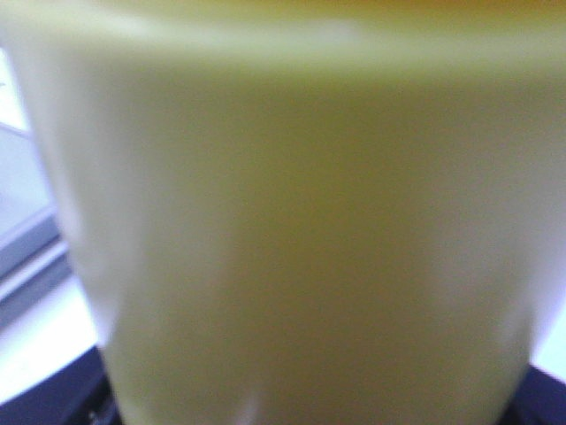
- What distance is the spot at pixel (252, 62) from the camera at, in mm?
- about 50 mm
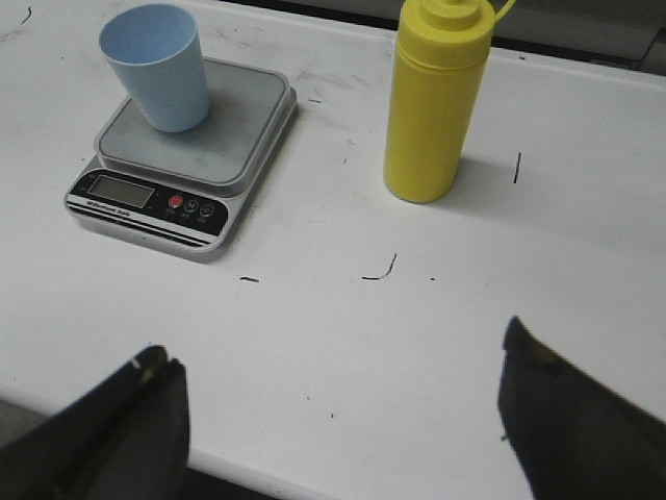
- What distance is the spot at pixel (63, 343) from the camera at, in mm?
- about 390 mm
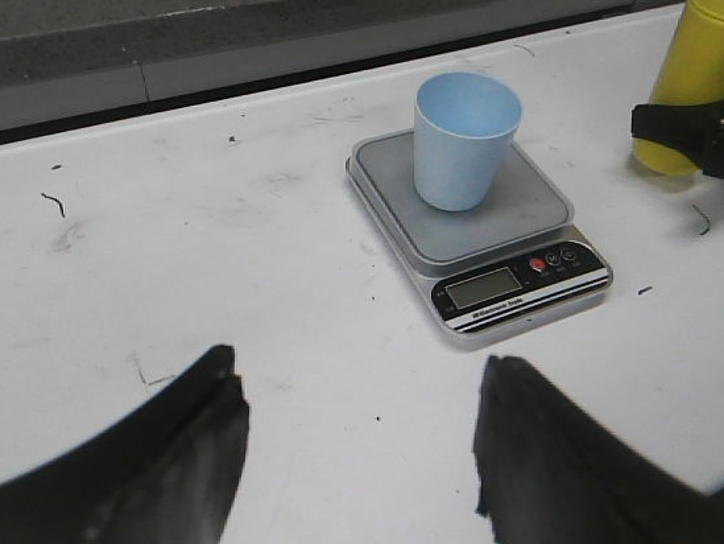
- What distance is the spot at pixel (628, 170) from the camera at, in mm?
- about 595 mm
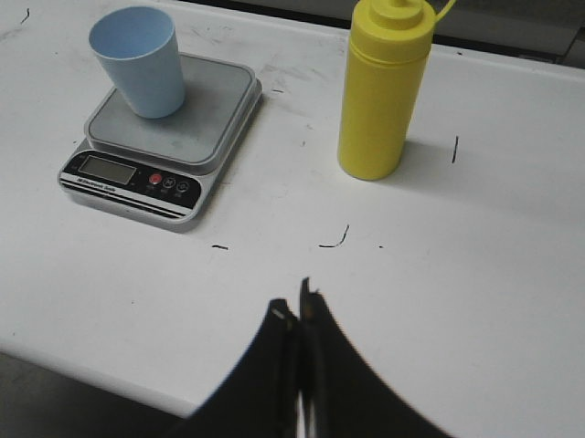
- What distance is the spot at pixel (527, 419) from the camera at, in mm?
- about 331 mm
